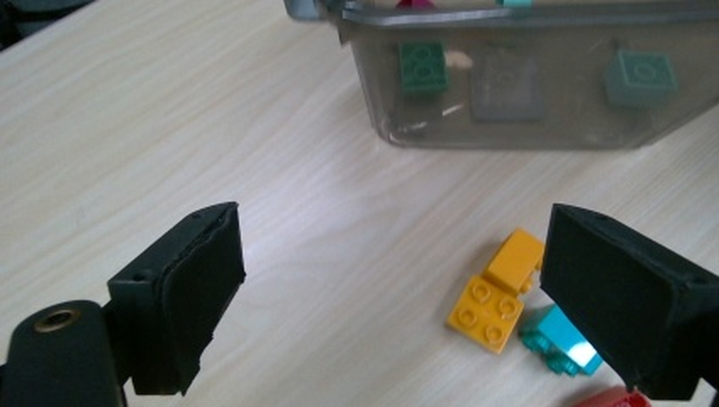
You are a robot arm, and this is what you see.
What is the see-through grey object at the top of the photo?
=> It is a plastic bin with some toy bricks in it.
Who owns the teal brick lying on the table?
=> Can't tell from the photo
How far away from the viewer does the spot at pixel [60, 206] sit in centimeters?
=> 27.9 centimeters.
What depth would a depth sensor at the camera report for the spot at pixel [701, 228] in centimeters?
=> 22.7 centimeters.
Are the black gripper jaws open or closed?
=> Open
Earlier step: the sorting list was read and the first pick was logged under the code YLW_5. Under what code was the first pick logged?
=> The first pick was logged under the code YLW_5.
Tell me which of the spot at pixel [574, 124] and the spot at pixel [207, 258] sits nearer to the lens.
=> The spot at pixel [207, 258].
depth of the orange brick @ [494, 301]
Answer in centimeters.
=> 20.4 centimeters.
